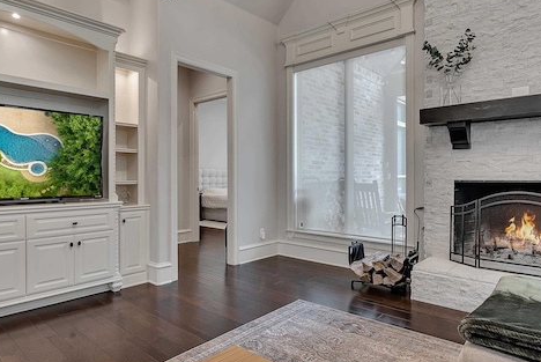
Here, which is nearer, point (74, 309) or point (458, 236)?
point (74, 309)

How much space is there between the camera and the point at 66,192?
3391mm

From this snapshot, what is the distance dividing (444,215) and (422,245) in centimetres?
48

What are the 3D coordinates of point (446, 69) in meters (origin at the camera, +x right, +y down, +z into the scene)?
(1.69, -1.07, 3.66)

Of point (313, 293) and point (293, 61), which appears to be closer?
point (313, 293)

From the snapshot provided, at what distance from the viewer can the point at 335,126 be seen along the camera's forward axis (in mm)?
4900

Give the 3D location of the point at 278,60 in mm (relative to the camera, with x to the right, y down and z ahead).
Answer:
(97, -1754, 5320)

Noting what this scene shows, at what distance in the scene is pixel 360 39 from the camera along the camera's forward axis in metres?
4.45

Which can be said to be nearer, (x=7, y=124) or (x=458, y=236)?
(x=7, y=124)

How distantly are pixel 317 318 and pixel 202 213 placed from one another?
5396 mm

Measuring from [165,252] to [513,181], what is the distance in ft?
11.1

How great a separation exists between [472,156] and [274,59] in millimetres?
2953

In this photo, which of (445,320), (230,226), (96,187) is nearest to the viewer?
(445,320)

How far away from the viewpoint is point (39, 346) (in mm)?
2354

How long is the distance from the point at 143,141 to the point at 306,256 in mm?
2609

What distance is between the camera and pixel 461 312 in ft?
10.3

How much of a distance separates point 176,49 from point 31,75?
4.86 feet

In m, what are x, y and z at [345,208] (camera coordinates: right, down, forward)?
(0.95, 0.36, 4.80)

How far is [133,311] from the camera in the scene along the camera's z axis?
3.01 m

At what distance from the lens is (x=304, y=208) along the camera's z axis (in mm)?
5126

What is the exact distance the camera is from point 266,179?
514cm

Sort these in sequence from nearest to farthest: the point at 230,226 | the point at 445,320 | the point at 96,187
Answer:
1. the point at 445,320
2. the point at 96,187
3. the point at 230,226

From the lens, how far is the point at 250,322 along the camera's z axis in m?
2.83
